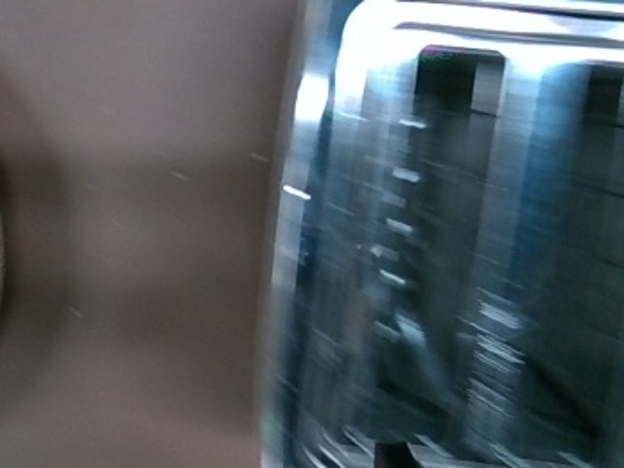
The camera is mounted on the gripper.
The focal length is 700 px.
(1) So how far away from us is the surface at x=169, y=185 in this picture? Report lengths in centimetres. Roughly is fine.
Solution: 41 centimetres
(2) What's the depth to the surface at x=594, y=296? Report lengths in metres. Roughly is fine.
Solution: 0.28 metres
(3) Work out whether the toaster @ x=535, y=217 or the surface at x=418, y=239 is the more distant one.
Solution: the surface at x=418, y=239
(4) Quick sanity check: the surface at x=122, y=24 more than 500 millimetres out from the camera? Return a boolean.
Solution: false
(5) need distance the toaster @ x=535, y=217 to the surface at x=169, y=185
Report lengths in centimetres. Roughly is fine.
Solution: 23 centimetres
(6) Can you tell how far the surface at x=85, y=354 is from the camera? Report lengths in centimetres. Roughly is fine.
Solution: 43 centimetres
